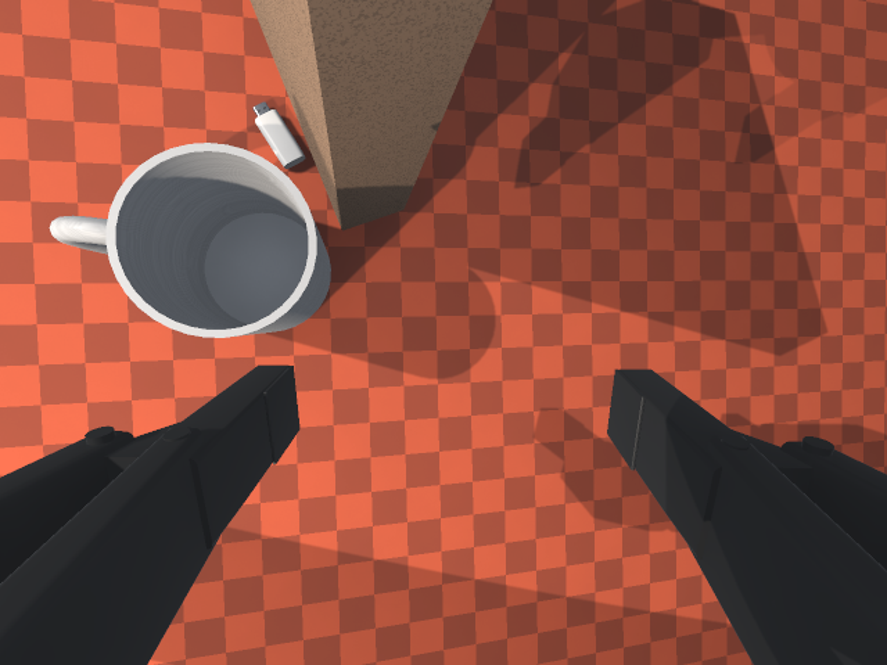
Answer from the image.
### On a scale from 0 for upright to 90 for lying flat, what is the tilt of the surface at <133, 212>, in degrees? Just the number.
0

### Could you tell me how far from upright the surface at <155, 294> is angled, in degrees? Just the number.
0

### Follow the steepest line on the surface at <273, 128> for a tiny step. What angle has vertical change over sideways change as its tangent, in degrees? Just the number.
0

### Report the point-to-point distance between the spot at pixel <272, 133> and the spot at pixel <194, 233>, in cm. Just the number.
7

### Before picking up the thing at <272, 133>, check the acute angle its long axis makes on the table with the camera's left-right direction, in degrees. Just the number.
58

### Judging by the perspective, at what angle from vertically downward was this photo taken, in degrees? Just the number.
12

